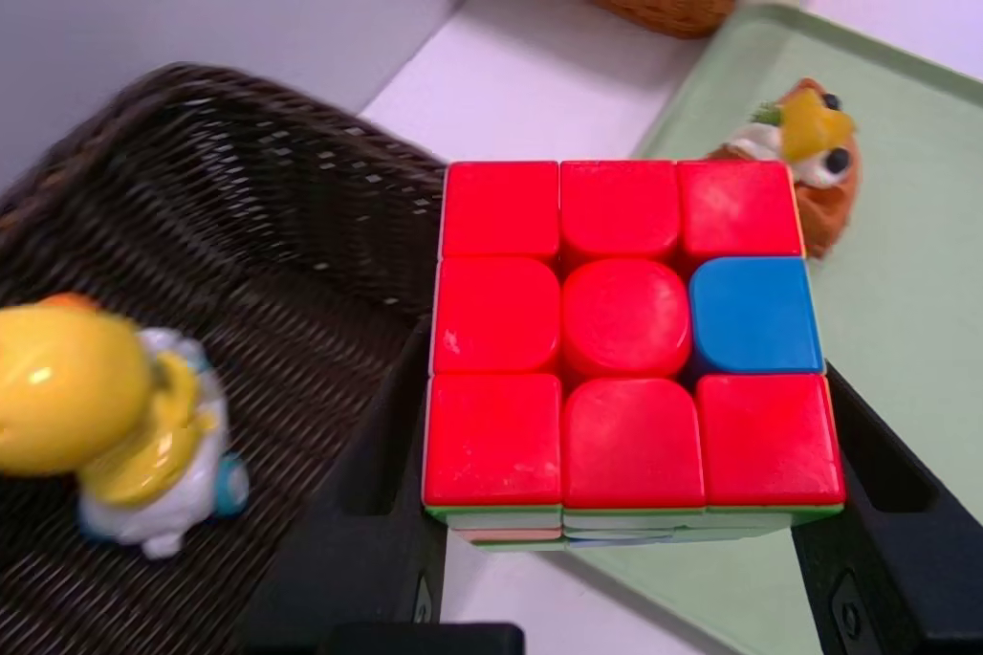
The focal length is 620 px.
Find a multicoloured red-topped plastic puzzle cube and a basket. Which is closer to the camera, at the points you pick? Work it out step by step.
Multicoloured red-topped plastic puzzle cube: pixel (633, 428), depth: about 8.6 cm
Basket: pixel (225, 208), depth: about 29.1 cm
Compare the depths: 8.6 < 29.1
Answer: multicoloured red-topped plastic puzzle cube
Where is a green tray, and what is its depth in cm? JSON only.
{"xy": [969, 275], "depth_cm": 34.8}
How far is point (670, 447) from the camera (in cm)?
8.5
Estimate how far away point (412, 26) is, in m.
0.39
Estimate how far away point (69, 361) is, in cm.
18.1
